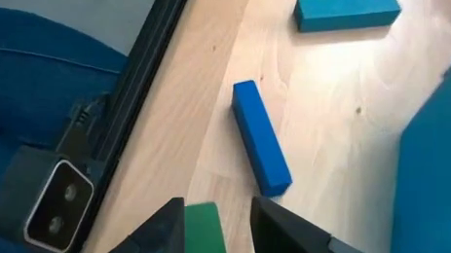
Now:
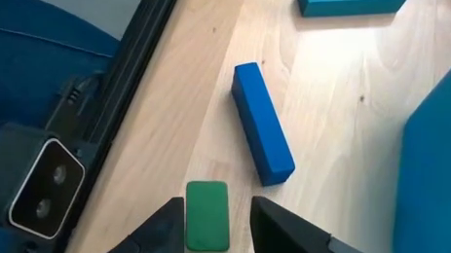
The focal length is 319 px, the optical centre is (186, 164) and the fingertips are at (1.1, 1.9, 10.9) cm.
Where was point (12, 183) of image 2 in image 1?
[27, 202]
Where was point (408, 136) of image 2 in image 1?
[404, 147]
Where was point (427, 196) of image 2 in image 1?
[420, 205]
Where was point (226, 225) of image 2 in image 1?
[223, 243]
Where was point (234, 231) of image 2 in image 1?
[235, 242]
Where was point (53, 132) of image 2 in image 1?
[63, 154]
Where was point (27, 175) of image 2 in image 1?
[41, 195]
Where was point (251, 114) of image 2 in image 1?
[249, 130]
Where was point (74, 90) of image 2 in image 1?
[82, 113]
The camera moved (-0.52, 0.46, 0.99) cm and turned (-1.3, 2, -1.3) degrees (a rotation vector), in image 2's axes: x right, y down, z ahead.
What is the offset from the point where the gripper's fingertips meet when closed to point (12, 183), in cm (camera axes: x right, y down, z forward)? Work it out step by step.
Match in image 1: (27, 202)
Lens distortion: small
Without the rotation = (27, 202) rotated by (1.3, -2, 1.3) degrees = (12, 192)
Shift in y = 192 − 183 = 9 px, too small to triangulate
Depth ≈ 13.0 cm
Right of the camera = (x − centre x) × depth ÷ focal length = (12 − 186) × 13.0 ÷ 319 = -7.1 cm
Down from the camera = (y − centre y) × depth ÷ focal length = (183 − 164) × 13.0 ÷ 319 = 0.8 cm
From the fingertips = (right, down, depth) − fingertips = (-7.1, 0.8, 13.0) − (1.1, 1.9, 10.9) = (-8.2, -1.1, 2.1) cm
Between the fingers? no
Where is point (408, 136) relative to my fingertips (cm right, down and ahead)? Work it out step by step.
Match in image 1: (404, 147)
Lens distortion: small
Without the rotation = (404, 147) rotated by (1.3, -2, 1.3) degrees = (389, 145)
Shift in x = 389 − 408 = -19 px
Pixels from centre = 389 − 186 = 203 px
Depth = (focal length × move right − pixels from centre × move ahead) ÷ shift = (319 × (-0.52) − 203 × 0.99) ÷ (-19) = (-165.88 − 200.97) ÷ (-19) = -366.85 ÷ (-19) = 19.3 cm
Right of the camera ≈ 13.6 cm
Down from the camera ≈ -1.7 cm
From the fingertips = (right, down, depth) − fingertips = (13.6, -1.7, 19.3) − (1.1, 1.9, 10.9) = (12.5, -3.6, 8.4) cm
Between the fingers? no
